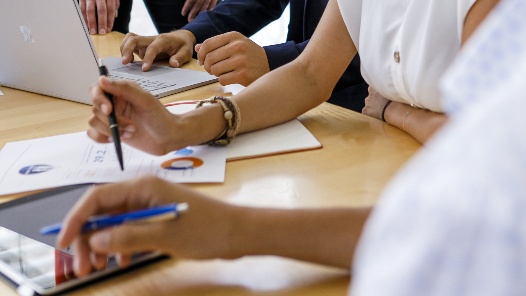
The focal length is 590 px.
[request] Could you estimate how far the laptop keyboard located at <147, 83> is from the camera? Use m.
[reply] It's about 1.028 metres away.
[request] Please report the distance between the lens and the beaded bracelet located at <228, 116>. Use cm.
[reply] It's about 77.9 centimetres away.
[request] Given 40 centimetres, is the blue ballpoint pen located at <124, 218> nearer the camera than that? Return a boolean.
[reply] false
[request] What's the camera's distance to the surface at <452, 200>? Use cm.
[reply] Approximately 35.5 centimetres.
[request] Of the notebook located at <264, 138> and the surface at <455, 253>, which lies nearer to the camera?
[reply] The surface at <455, 253> is nearer the lens.
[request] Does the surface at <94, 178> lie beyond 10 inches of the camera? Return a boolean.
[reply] true
